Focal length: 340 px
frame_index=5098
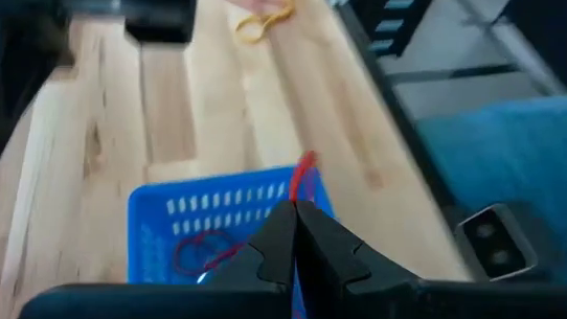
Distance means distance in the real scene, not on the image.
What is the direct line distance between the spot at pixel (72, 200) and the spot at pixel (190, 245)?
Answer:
95mm.
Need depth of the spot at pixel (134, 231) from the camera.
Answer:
177mm.
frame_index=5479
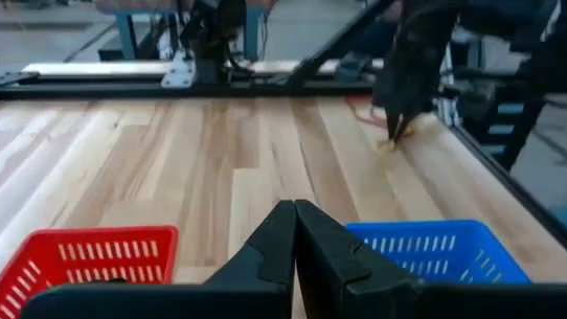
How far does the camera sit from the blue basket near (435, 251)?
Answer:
278mm.
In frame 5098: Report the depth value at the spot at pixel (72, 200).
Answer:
238mm.
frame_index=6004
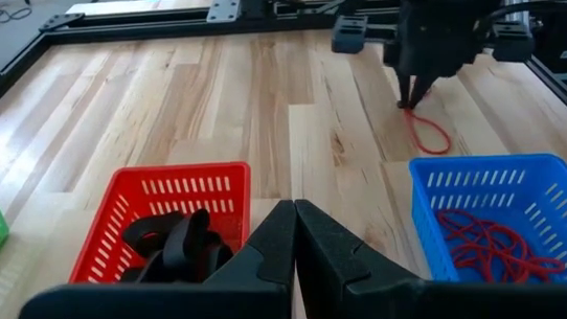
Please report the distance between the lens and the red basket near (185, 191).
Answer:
285mm.
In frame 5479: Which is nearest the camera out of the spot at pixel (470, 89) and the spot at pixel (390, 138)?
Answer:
The spot at pixel (470, 89).
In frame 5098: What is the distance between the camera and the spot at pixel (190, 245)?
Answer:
231mm.
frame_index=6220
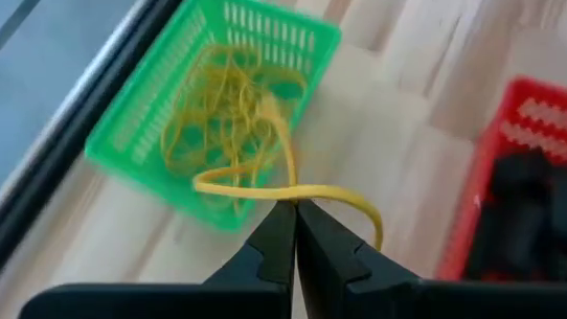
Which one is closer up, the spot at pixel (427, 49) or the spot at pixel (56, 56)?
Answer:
The spot at pixel (427, 49).
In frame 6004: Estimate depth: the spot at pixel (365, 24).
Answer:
357mm.
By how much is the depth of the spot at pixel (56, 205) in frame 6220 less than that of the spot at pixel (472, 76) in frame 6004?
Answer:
195mm.
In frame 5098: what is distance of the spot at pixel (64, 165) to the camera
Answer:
252mm.
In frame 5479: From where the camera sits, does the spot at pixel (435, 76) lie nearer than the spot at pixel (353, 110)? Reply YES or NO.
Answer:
YES.
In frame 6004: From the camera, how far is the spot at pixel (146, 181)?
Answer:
278mm.
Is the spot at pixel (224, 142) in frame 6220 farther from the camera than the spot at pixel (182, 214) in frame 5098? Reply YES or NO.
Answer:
YES.
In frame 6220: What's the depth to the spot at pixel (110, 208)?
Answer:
252mm.
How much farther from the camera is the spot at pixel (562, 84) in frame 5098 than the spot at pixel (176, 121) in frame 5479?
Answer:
1223mm.
